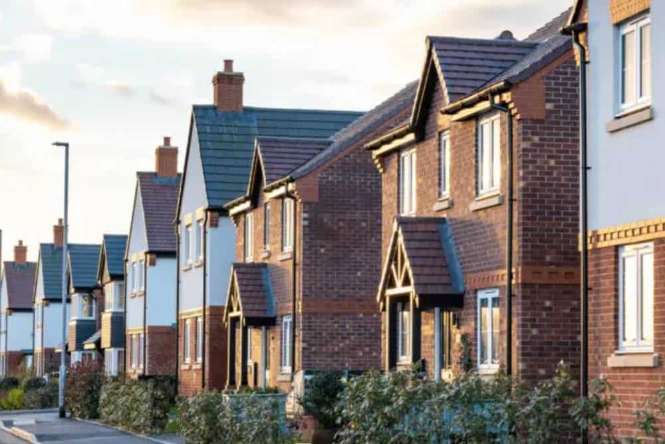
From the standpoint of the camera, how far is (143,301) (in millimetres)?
56656

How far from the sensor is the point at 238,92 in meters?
48.5

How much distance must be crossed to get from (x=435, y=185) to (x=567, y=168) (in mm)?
4456

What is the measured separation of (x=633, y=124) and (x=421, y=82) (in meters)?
8.86

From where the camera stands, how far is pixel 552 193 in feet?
75.5

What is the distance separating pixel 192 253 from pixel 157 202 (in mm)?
9699

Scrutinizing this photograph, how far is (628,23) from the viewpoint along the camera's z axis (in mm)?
19062

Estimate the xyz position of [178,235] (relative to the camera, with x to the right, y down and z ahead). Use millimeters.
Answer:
(-5269, 455, 49469)

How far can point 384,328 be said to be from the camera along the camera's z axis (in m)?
30.3

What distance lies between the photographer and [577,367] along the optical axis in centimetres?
2275

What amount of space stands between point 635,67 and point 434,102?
8739 millimetres

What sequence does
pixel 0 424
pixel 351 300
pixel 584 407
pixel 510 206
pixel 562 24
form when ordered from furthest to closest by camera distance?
pixel 0 424 > pixel 351 300 > pixel 562 24 > pixel 510 206 > pixel 584 407

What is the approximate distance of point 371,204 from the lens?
35906 mm

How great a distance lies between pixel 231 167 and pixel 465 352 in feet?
73.8

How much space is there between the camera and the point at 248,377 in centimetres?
4088

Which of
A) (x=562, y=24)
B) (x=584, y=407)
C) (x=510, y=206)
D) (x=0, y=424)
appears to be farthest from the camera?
(x=0, y=424)

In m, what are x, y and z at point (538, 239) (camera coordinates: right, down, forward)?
(3.28, 0.27, 22.95)

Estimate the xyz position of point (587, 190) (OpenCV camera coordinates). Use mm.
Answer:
(3496, -428, 19812)

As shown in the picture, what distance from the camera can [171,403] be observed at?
46.7 metres

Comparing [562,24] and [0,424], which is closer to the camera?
[562,24]

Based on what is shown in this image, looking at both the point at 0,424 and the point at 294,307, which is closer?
the point at 294,307

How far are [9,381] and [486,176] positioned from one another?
53732mm
